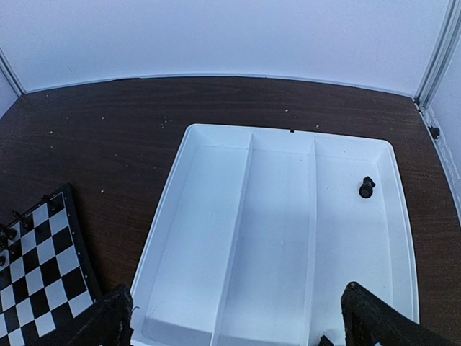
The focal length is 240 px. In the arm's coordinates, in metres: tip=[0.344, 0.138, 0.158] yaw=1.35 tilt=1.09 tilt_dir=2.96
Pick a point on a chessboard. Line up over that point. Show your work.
Chessboard: pixel (48, 285)
Going straight down, the gripper lands at: (251, 321)
Error right in the picture: about -0.241 m
Error up in the picture: about 0.015 m
Picture right, in the arm's axes = (cos(yaw), sin(yaw)) = (cos(1.35), sin(1.35)) = (0.219, 0.976)
Picture up, in the arm's axes = (-sin(yaw), cos(yaw)) = (-0.976, 0.219)
Move = error right * picture right + error up * picture up = -0.241 * (0.219, 0.976) + 0.015 * (-0.976, 0.219) = (-0.067, -0.232) m
Goal = tip + move = (0.344, 0.138) + (-0.067, -0.232) = (0.277, -0.094) m
Length of the move = sqrt((-0.067)^2 + (-0.232)^2) = 0.241 m
Lined up already (within 0.02 m)? 0.241 >= 0.02, so no
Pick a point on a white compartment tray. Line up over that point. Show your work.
White compartment tray: pixel (264, 228)
Going straight down, the gripper lands at: (251, 321)
Error right in the picture: about 0.018 m
Error up in the picture: about 0.100 m
Picture right, in the arm's axes = (cos(yaw), sin(yaw)) = (cos(1.35), sin(1.35)) = (0.219, 0.976)
Picture up, in the arm's axes = (-sin(yaw), cos(yaw)) = (-0.976, 0.219)
Move = error right * picture right + error up * picture up = 0.018 * (0.219, 0.976) + 0.100 * (-0.976, 0.219) = (-0.094, 0.039) m
Goal = tip + move = (0.344, 0.138) + (-0.094, 0.039) = (0.250, 0.177) m
Length of the move = sqrt((-0.094)^2 + 0.039^2) = 0.102 m
Lined up already (within 0.02 m)? 0.102 >= 0.02, so no
